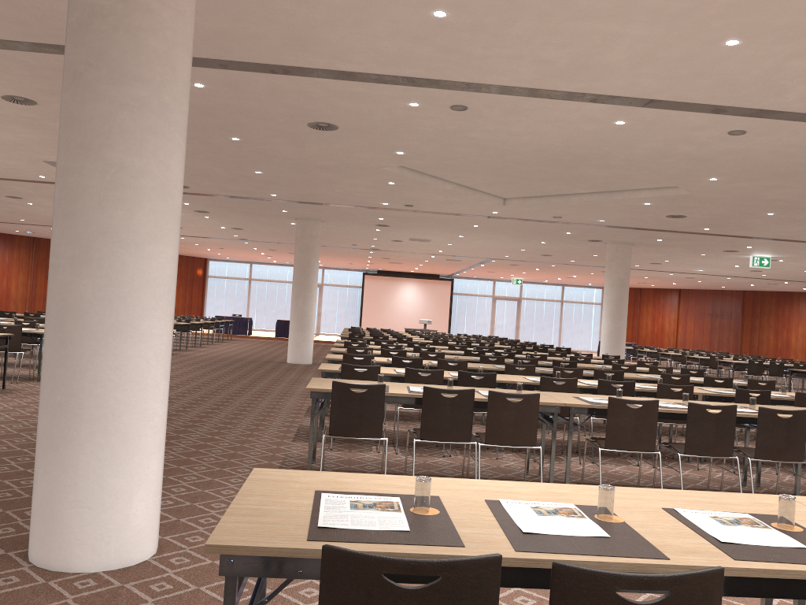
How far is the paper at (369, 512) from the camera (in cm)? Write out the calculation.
Edge pixels: (319, 509), (404, 514)
Physical size ≈ 28.6 cm
Size in pixels = √((404 − 319)² + (514 − 509)²) = 85 px
Focal length ≈ 700 px
Depth = focal length × physical size ÷ size in pixels = 700 × 28.6 ÷ 85 = 235.5 cm
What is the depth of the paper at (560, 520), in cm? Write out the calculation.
Edge pixels: (499, 499), (608, 536)
Physical size ≈ 40.1 cm
Size in pixels = √((608 − 499)² + (536 − 499)²) = 115 px
Depth = focal length × physical size ÷ size in pixels = 700 × 40.1 ÷ 115 = 244.1 cm
